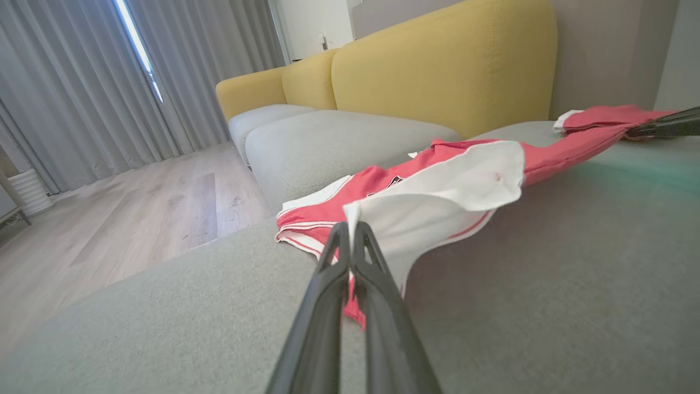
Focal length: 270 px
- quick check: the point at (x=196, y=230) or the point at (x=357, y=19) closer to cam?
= point at (x=196, y=230)
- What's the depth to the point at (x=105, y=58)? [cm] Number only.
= 259.5
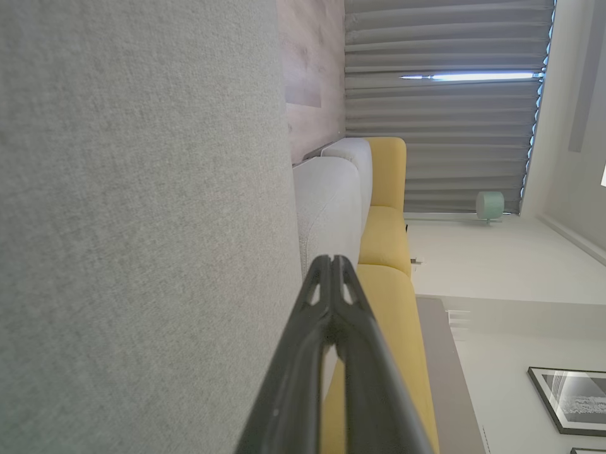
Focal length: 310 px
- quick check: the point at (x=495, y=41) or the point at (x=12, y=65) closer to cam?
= point at (x=12, y=65)
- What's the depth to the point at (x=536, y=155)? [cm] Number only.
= 310.1
